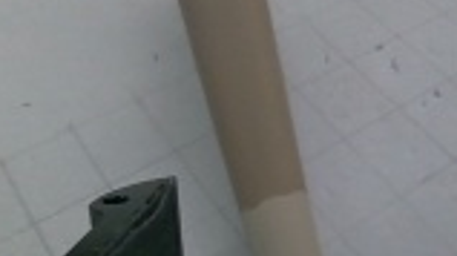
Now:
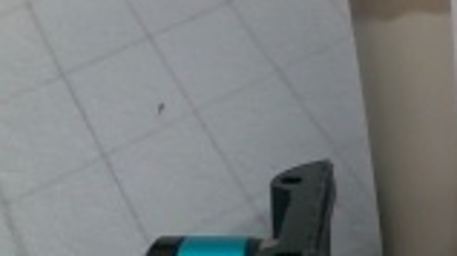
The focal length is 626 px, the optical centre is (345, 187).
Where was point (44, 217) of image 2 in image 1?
out of view
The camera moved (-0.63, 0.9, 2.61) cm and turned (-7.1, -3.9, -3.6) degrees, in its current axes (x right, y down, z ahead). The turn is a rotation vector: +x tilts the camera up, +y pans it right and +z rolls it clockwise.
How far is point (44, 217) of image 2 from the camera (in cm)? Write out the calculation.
Same point in image 1: out of view, so can't triangulate
Estimated depth ~ 11.6 cm
